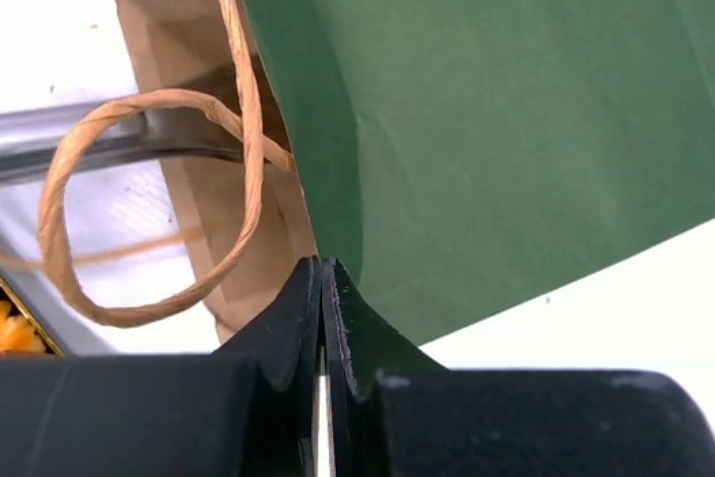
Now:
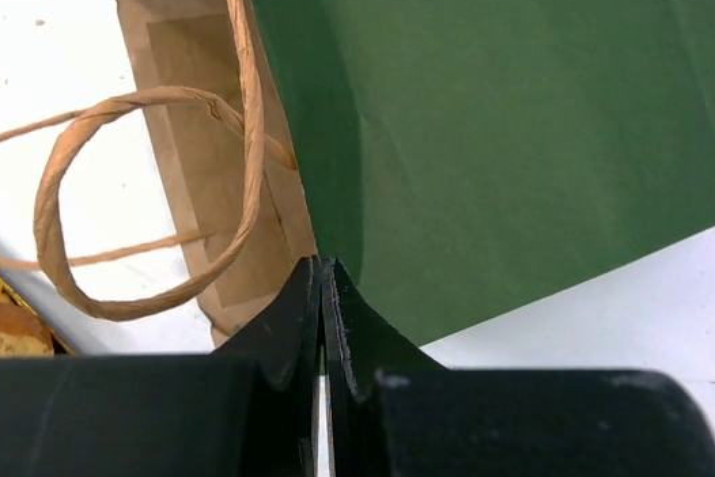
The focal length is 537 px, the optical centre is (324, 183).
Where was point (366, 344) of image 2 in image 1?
on the gripper
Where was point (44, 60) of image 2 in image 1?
[95, 69]
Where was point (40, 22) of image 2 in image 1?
[94, 25]
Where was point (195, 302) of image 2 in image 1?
hidden
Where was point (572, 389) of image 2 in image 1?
on the gripper
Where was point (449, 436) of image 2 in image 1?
on the gripper
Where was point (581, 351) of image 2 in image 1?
hidden
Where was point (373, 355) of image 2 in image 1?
on the gripper
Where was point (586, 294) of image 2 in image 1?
hidden
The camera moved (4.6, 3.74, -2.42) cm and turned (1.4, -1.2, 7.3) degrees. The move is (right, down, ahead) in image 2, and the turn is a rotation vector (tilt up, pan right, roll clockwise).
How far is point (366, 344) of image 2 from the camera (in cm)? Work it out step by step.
In image 1: it moves with the camera, so can't triangulate
Depth ≈ 8.7 cm
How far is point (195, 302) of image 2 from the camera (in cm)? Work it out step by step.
In image 1: hidden, so can't triangulate
Depth ≈ 30.9 cm
